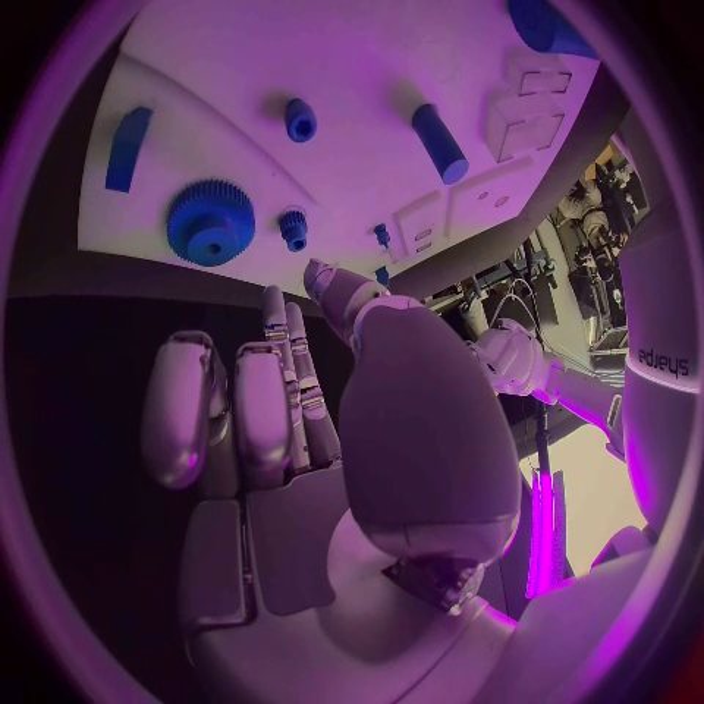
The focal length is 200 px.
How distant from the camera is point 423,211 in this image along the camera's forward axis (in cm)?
18.4

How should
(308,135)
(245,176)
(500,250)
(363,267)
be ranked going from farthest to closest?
(500,250), (363,267), (245,176), (308,135)

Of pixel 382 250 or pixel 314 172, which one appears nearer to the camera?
pixel 314 172

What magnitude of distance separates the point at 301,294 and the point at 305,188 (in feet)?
0.573

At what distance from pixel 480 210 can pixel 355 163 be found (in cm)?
20.2

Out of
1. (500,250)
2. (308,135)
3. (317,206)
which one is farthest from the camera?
(500,250)

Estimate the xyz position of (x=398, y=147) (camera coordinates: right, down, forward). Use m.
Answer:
(0.035, -0.113, 0.106)

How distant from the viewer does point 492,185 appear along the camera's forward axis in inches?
6.20

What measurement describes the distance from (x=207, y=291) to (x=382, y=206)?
0.204 m

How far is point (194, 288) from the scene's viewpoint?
6.92 inches

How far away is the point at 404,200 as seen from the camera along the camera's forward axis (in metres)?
0.170

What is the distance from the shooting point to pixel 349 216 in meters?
0.170

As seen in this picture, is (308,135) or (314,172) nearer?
(308,135)

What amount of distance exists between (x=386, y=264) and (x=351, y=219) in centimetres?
13.8

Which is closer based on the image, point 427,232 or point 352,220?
point 352,220

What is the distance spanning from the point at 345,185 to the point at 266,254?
0.093 m

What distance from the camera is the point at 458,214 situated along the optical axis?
0.203 metres

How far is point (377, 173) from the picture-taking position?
0.417 feet

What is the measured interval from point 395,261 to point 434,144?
22.1cm

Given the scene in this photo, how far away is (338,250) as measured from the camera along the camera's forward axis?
21.7cm

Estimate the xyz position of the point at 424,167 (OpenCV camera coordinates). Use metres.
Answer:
(0.065, -0.123, 0.131)

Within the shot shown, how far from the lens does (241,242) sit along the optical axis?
126 millimetres

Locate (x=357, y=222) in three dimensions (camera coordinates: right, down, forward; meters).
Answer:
(0.010, -0.104, 0.183)
